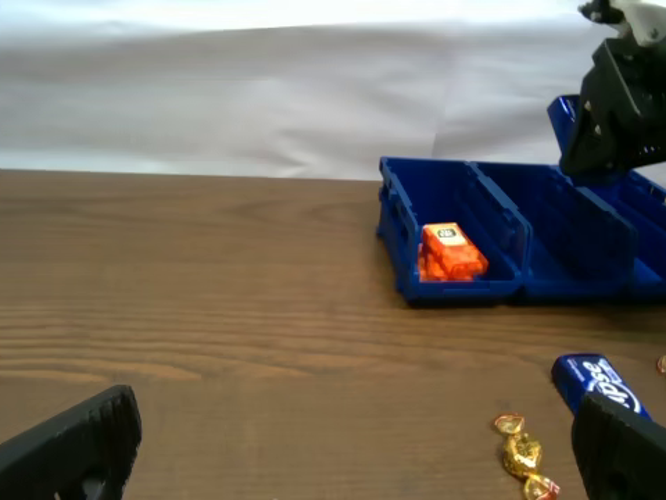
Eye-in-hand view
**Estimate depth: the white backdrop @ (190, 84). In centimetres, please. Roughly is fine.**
about 54 cm

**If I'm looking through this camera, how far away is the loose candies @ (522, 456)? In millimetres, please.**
about 267 mm

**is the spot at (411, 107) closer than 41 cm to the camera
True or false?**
false

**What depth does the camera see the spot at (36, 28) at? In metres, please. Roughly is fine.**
about 0.50 m

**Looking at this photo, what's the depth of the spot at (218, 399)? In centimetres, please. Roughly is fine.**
about 30 cm

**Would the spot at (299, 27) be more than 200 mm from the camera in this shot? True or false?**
true

